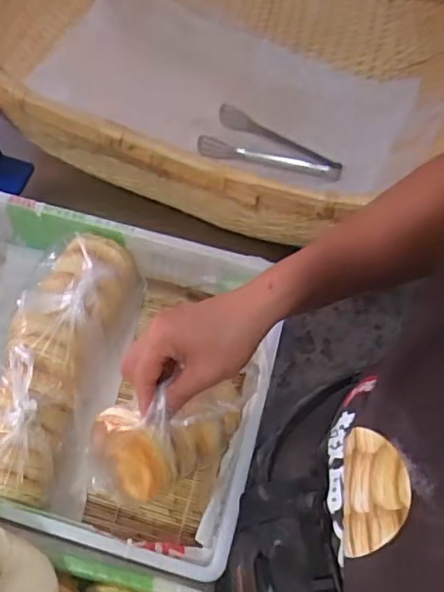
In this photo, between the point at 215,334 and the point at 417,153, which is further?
the point at 417,153

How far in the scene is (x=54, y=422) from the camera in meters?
0.663

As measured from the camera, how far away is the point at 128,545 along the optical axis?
0.566 metres

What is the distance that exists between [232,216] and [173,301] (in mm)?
151

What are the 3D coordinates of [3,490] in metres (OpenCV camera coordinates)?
(-0.250, 0.222, 0.592)

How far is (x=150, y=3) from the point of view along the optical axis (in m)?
1.038

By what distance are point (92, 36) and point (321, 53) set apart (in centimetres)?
40.7

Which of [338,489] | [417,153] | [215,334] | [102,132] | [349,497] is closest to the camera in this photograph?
[349,497]

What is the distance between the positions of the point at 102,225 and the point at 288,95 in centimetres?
49.5

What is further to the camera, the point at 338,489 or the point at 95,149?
the point at 95,149

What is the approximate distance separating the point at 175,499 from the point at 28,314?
30.7cm

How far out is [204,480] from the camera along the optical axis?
0.712 m

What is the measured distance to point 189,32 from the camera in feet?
3.625

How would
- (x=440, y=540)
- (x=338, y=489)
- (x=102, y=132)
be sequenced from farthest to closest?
(x=102, y=132), (x=338, y=489), (x=440, y=540)

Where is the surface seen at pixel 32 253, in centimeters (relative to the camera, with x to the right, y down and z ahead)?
(-28.8, -6.2, 83.6)

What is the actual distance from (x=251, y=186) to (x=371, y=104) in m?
0.405

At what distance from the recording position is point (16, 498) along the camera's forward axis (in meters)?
0.598

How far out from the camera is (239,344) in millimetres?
489

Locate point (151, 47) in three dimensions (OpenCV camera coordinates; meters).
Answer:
(-0.136, -0.444, 1.092)

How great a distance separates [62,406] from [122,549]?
19.3cm

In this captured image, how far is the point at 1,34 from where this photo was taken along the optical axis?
91.8 cm

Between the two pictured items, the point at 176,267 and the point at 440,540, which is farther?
the point at 176,267

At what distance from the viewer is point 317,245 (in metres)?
0.504
